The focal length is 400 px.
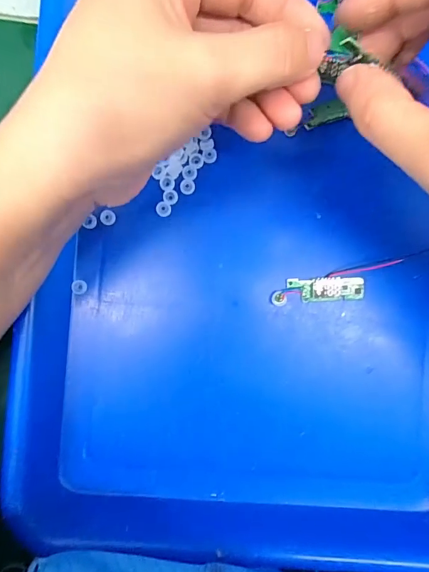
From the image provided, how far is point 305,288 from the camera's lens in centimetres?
21.6

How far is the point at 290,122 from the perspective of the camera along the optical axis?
155 millimetres

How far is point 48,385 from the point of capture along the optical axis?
7.94 inches

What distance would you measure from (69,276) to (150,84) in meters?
0.124

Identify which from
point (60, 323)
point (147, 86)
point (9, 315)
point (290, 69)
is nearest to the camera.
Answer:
point (147, 86)

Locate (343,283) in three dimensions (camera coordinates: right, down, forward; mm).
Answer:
(70, -2, 217)

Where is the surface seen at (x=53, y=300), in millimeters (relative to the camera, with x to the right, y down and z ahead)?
(-82, 7, 203)

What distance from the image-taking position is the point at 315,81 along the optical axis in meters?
0.154

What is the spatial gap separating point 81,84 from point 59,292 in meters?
0.117

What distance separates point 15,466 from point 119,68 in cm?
17.8

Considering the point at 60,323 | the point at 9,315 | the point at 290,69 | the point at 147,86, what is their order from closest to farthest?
the point at 147,86, the point at 290,69, the point at 9,315, the point at 60,323

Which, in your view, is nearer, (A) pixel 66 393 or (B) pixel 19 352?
(B) pixel 19 352

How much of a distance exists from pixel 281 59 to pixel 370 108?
0.036 metres

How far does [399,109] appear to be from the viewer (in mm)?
135

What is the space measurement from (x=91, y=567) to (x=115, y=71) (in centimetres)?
17.9

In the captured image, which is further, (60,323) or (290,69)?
(60,323)

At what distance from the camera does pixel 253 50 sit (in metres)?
0.124

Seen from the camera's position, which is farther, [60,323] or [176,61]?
[60,323]

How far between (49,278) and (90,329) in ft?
0.122

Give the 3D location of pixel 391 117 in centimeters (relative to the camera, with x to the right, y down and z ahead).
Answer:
(6.1, -5.8, 13.6)

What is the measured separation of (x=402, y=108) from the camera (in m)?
0.135

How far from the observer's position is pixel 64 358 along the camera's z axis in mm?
210

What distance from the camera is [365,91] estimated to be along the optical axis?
0.465ft
